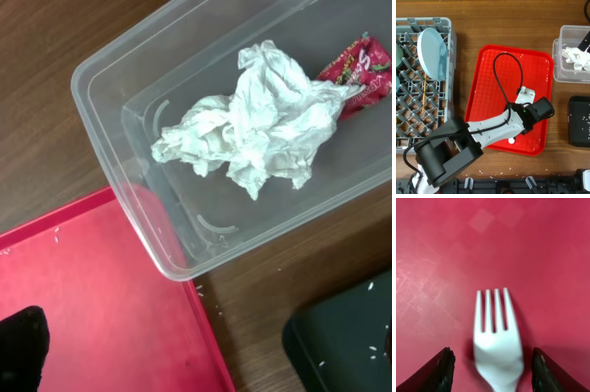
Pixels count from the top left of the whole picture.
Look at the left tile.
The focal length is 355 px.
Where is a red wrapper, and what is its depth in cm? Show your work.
Position in the image: (364, 71)
Edge pixels: (341, 55), (378, 100)
Apparent size = sqrt((378 - 341)^2 + (100 - 55)^2) = 58 px
True size ≈ 5.2 cm
Distance = focal length * true size / apparent size = 355 * 5.2 / 58 = 31.8 cm
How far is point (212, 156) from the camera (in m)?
0.32
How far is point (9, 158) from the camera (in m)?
0.40
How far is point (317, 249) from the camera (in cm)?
33.2
